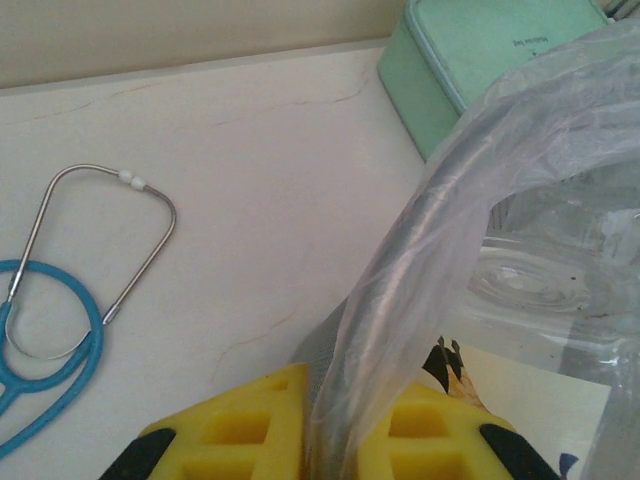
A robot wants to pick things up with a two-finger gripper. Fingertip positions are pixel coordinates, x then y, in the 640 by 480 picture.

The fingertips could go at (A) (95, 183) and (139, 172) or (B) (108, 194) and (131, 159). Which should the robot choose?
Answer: B

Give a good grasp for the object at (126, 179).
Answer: [[113, 192], [127, 164]]

